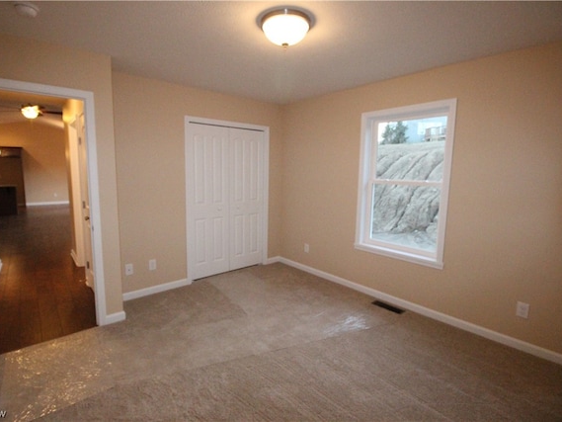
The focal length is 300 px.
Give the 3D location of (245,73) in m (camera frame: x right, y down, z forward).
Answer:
(-0.36, -1.39, 3.03)

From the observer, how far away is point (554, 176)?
2347 mm

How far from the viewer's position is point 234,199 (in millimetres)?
4198

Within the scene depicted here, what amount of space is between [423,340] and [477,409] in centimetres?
76

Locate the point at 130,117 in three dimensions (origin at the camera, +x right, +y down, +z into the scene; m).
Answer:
(-1.59, -0.99, 3.12)

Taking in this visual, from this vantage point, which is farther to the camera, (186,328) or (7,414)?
(186,328)

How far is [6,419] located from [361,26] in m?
3.26

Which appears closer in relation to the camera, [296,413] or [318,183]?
[296,413]

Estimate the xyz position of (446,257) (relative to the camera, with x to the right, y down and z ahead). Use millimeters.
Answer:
(1594, 447, 2956)

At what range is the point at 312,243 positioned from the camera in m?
4.28

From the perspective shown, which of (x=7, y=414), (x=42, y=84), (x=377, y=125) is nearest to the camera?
(x=7, y=414)

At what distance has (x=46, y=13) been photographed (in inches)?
72.3

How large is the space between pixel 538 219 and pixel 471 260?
60 centimetres

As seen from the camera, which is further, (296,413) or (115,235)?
(115,235)

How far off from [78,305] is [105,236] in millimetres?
1072

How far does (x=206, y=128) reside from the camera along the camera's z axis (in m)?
3.77

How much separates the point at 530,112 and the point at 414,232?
4.74 ft

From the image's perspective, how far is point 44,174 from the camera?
10854 millimetres

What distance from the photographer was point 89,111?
247cm

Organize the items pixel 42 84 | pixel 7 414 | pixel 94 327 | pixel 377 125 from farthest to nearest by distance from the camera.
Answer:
pixel 377 125 > pixel 94 327 > pixel 42 84 > pixel 7 414

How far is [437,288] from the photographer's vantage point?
3042 mm

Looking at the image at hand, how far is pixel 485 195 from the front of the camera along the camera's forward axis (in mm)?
2687

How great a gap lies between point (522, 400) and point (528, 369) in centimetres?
44
